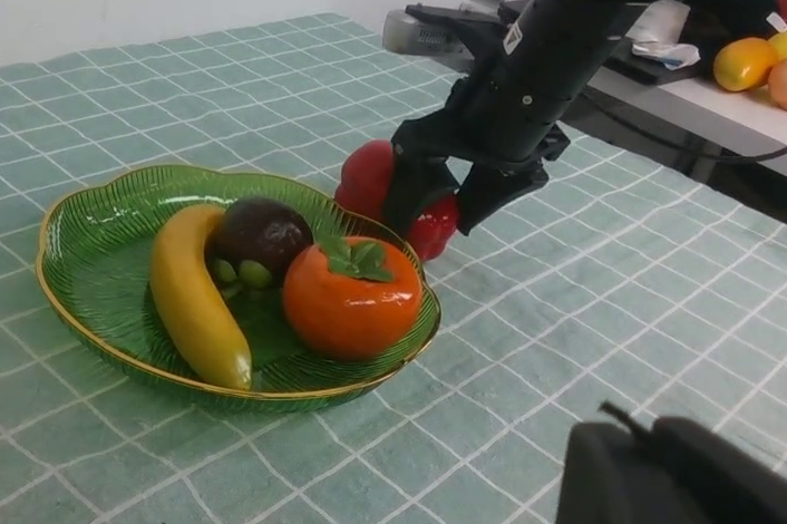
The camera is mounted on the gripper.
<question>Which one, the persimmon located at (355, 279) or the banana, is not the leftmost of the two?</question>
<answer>the persimmon</answer>
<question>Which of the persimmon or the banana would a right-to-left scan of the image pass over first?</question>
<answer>the persimmon</answer>
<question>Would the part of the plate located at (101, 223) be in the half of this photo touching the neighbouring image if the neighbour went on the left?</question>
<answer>yes</answer>
